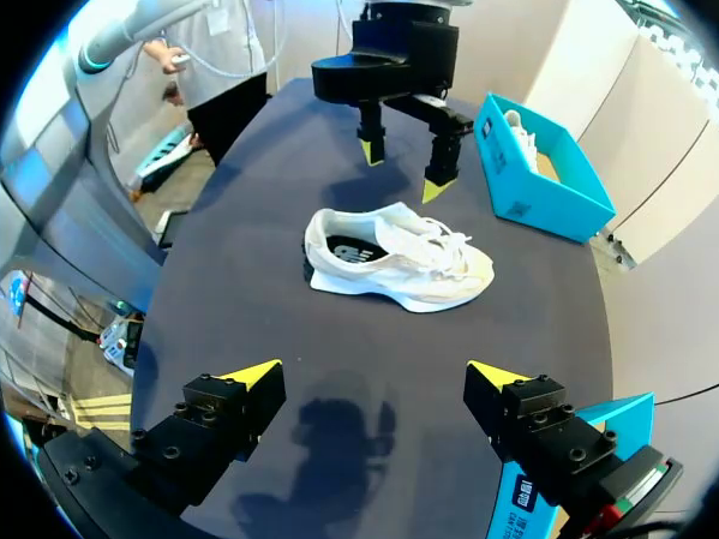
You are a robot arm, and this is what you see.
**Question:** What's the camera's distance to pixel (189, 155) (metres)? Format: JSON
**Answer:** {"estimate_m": 1.646}

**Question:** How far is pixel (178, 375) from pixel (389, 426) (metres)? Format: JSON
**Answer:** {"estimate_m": 0.338}

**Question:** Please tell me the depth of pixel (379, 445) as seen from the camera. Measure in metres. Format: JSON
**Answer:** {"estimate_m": 0.285}

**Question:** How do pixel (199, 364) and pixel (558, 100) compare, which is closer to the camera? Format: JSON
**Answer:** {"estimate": "pixel (199, 364)"}

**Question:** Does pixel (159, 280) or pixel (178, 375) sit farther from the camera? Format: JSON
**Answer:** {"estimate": "pixel (159, 280)"}

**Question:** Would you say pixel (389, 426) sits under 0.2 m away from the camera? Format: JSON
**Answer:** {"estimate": false}

